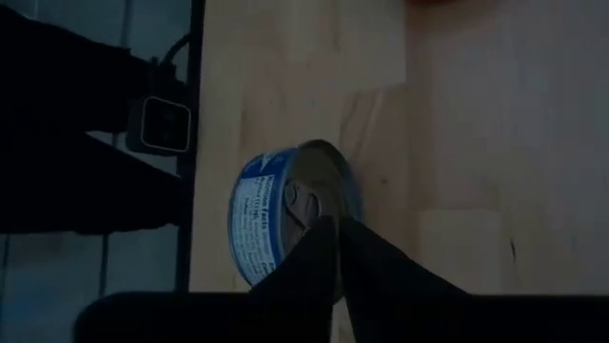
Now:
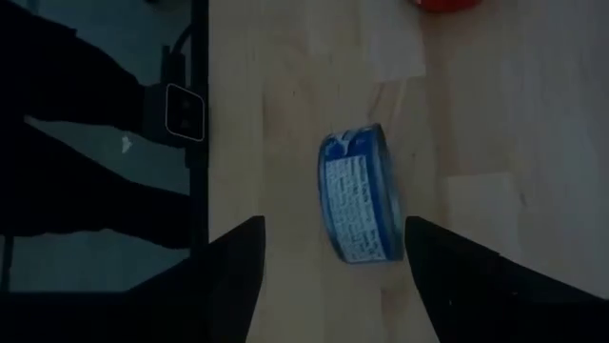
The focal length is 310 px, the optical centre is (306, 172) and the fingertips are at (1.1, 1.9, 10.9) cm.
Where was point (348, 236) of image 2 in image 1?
[250, 266]
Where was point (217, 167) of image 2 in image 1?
[201, 170]
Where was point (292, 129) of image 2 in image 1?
[266, 139]
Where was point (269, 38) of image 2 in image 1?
[254, 45]
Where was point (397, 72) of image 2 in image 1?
[374, 80]
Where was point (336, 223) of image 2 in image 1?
[237, 249]
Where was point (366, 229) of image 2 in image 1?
[265, 261]
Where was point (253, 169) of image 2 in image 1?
[230, 177]
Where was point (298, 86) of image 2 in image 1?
[276, 95]
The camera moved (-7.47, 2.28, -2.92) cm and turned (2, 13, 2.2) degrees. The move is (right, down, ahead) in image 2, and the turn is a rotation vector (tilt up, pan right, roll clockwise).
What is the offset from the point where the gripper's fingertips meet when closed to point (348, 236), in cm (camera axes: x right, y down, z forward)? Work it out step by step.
Same point in image 1: (250, 266)
Lens distortion: small
Without the rotation = (250, 266) rotated by (-2, -13, -2.2) degrees = (176, 289)
Disparity in x = 176 - 348 = -172 px
Pixels from centre = 176 - 306 = -130 px
Depth = (focal length × move right - pixels from centre × move ahead) / disparity = (310 × (-7.47) - (-130) × (-2.92)) / (-172) = (-2315.7 - 379.6) / (-172) = -2695.3 / (-172) = 15.7 cm
Right of the camera = (x - centre x) × depth / focal length = (348 - 306) × 15.7 / 310 = 2.1 cm
Down from the camera = (y - centre y) × depth / focal length = (236 - 172) × 15.7 / 310 = 3.2 cm
From the fingertips = (right, down, depth) - fingertips = (2.1, 3.2, 15.7) - (1.1, 1.9, 10.9) = (1.0, 1.3, 4.8) cm
Between the fingers? no
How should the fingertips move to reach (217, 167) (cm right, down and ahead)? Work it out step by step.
Same point in image 1: (201, 170)
Lens distortion: small
Without the rotation = (201, 170) rotated by (-2, -13, -2.2) degrees = (115, 187)
Disparity in x = 115 - 217 = -102 px
Pixels from centre = 115 - 306 = -191 px
Depth = (focal length × move right - pixels from centre × move ahead) / disparity = (310 × (-7.47) - (-191) × (-2.92)) / (-102) = (-2315.7 - 557.72) / (-102) = -2873.42 / (-102) = 28.2 cm
Right of the camera = (x - centre x) × depth / focal length = (217 - 306) × 28.2 / 310 = -8.1 cm
Down from the camera = (y - centre y) × depth / focal length = (167 - 172) × 28.2 / 310 = -0.5 cm
From the fingertips = (right, down, depth) - fingertips = (-8.1, -0.5, 28.2) - (1.1, 1.9, 10.9) = (-9.2, -2.4, 17.3) cm
Between the fingers? no
